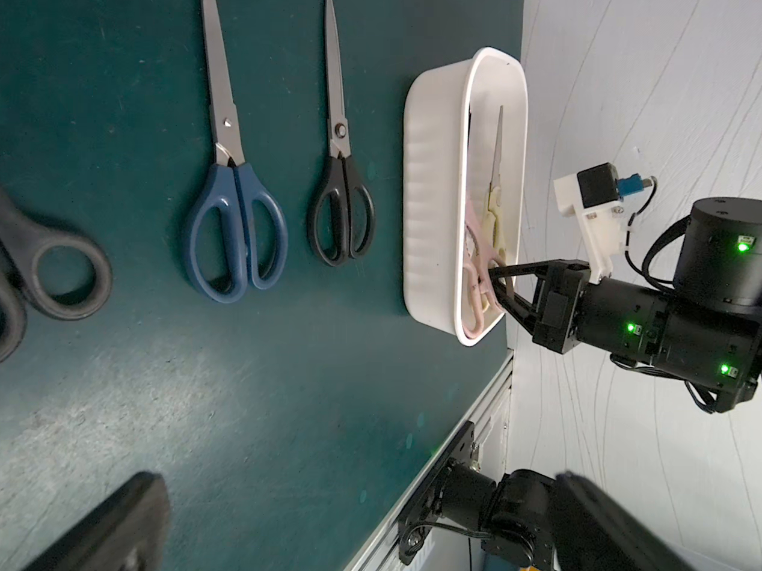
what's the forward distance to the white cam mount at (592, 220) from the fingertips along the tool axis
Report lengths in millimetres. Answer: 259 millimetres.
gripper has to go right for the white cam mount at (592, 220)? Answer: Yes.
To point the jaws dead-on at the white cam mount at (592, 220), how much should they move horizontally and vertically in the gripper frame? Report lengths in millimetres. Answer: Right: 196 millimetres / down: 31 millimetres.
